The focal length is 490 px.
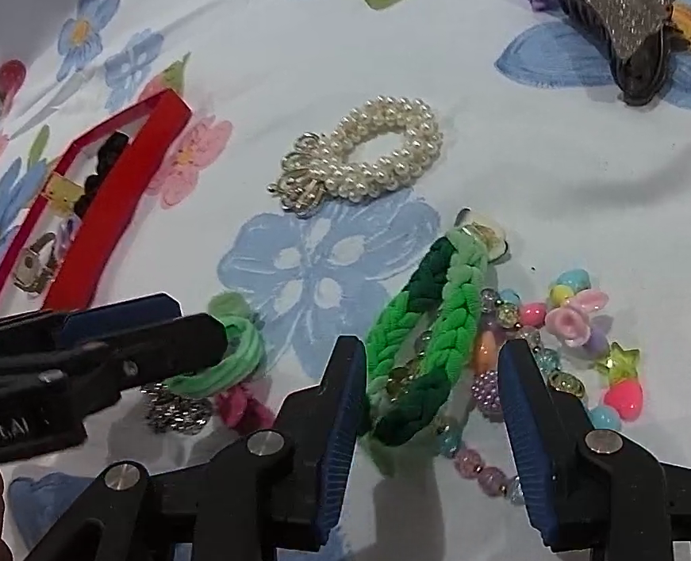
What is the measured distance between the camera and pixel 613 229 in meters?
0.145

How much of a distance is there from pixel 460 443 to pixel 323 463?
0.070 metres

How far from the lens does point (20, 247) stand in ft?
1.378

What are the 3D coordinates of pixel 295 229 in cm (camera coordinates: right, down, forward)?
(-2.3, -2.3, 22.4)

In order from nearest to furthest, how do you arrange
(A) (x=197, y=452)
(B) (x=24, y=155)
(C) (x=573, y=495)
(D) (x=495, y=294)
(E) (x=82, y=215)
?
(C) (x=573, y=495)
(D) (x=495, y=294)
(A) (x=197, y=452)
(E) (x=82, y=215)
(B) (x=24, y=155)

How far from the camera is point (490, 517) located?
0.396 ft

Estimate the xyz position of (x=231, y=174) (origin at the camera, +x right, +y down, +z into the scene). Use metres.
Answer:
(-0.068, -0.060, 0.276)

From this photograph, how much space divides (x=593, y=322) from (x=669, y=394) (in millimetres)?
34

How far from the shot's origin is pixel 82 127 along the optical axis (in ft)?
1.645

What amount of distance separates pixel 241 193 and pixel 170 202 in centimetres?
7.0

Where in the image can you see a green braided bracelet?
[427, 337]

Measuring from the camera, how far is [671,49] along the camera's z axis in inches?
6.32

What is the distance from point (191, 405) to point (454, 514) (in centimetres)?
12.3

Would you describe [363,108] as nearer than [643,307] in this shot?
No

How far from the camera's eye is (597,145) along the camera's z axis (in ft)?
0.526

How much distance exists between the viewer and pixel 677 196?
0.136 meters

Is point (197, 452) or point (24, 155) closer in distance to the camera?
point (197, 452)

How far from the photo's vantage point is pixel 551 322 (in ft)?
0.434
